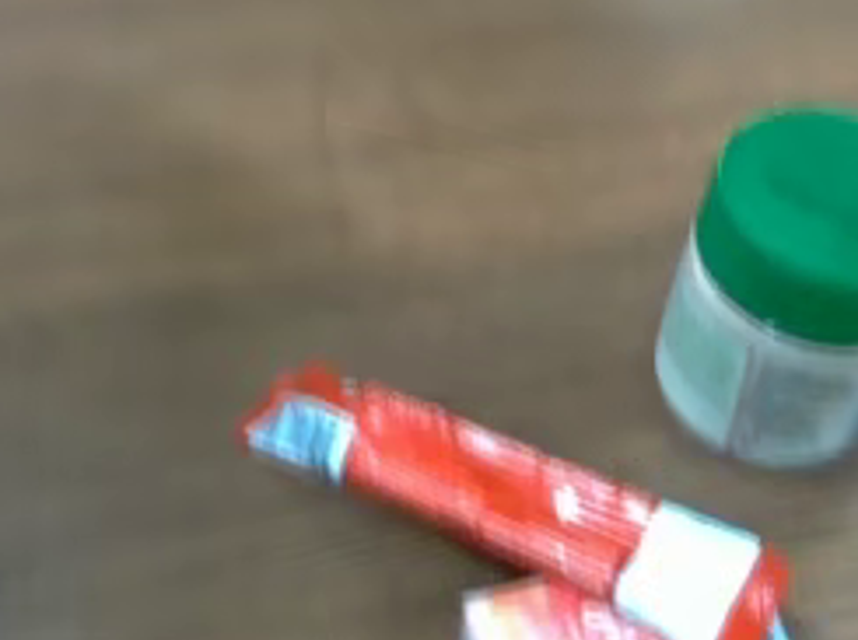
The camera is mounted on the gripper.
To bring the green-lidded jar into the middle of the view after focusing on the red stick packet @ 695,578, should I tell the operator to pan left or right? Right.
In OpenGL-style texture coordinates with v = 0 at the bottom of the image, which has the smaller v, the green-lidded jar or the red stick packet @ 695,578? The red stick packet.
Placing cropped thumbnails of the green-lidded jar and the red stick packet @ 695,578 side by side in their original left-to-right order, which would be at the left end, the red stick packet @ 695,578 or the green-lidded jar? The red stick packet.
